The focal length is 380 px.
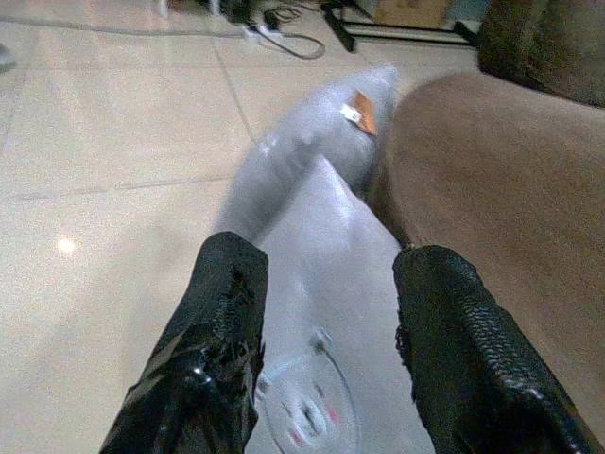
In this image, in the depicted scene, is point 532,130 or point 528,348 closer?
point 528,348

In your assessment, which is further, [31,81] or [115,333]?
[31,81]

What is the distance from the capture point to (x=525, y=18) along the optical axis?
0.463 metres

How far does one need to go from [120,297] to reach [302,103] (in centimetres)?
46.0

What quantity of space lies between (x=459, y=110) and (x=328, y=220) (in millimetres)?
207

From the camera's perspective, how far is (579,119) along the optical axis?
1.309ft

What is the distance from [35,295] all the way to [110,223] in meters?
0.188

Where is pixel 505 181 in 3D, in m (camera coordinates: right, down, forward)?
(0.164, -0.036, 0.311)

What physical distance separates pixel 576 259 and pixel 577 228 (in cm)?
2.9

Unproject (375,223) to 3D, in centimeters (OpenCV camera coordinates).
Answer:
(6.2, -0.1, 32.6)

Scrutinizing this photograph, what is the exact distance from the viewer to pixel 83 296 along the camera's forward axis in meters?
0.648

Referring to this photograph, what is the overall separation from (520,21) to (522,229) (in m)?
0.334

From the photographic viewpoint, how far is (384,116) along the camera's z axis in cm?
47.5

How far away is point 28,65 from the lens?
114.1 cm

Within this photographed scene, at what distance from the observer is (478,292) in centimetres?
7.0

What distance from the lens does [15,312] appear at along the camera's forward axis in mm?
614

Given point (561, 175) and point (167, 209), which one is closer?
point (561, 175)

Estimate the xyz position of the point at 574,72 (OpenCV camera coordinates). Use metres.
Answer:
(0.339, -0.191, 0.479)

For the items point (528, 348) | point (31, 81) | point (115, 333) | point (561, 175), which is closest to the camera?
point (528, 348)

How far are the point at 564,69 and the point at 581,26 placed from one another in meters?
0.047

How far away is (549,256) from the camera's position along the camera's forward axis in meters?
0.258

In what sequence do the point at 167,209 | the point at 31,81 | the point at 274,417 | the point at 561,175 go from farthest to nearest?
the point at 31,81, the point at 167,209, the point at 561,175, the point at 274,417

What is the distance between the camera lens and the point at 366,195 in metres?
0.435
